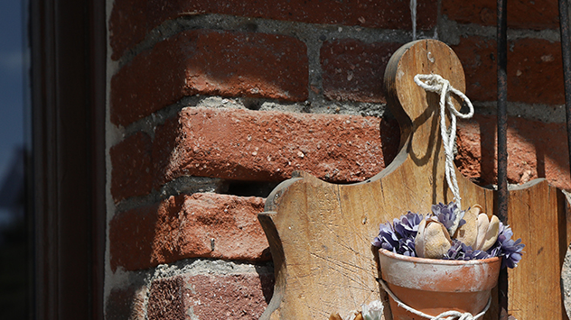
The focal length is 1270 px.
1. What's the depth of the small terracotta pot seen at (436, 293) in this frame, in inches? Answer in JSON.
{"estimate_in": 41.8}
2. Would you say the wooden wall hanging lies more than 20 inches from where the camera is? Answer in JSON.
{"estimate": true}
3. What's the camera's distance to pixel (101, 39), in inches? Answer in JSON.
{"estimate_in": 49.5}
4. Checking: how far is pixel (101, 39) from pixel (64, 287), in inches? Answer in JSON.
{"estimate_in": 9.8}
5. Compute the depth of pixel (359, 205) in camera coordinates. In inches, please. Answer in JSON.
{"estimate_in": 43.4}
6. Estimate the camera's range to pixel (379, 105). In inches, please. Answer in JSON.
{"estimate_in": 45.6}
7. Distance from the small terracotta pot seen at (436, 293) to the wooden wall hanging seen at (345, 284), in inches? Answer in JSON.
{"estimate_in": 3.4}
